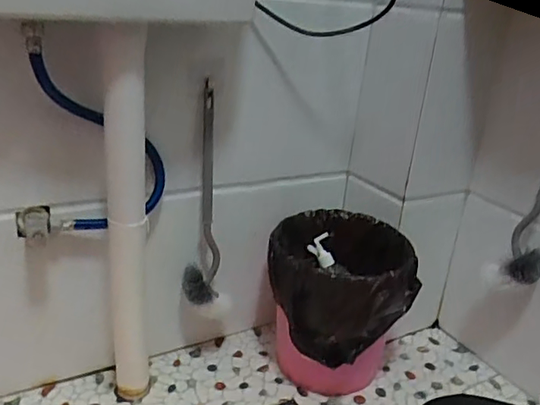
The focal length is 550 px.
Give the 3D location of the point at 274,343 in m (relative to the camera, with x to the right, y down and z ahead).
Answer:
(0.009, 0.264, 1.024)

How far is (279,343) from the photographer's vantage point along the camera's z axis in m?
1.002

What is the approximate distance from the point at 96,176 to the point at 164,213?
128 millimetres

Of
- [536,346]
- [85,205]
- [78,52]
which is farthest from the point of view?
[536,346]

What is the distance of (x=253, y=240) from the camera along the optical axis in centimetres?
98.2

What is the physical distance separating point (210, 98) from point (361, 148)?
36.8 cm

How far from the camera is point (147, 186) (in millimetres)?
824

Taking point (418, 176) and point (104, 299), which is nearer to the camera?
point (104, 299)

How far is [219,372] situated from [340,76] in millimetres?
578

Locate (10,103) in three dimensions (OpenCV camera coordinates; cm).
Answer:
(-31.6, -12.0, 66.8)

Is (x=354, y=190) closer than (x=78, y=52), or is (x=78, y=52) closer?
(x=78, y=52)

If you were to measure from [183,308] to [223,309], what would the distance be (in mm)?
71

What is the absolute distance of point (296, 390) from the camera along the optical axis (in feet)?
3.001

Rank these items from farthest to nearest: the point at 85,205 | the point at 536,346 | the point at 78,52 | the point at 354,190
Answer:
1. the point at 354,190
2. the point at 536,346
3. the point at 85,205
4. the point at 78,52

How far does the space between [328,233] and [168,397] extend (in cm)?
39.4

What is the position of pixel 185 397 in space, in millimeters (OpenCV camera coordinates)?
(-135, 310, 875)

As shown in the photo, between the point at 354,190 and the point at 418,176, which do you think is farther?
the point at 354,190

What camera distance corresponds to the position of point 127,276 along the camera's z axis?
33.75 inches

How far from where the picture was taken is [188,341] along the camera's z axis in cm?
98.8

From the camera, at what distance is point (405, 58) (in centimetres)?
103.2

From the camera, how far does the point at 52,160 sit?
0.738m

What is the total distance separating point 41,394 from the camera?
0.843 meters

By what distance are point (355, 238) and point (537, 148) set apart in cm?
36.7
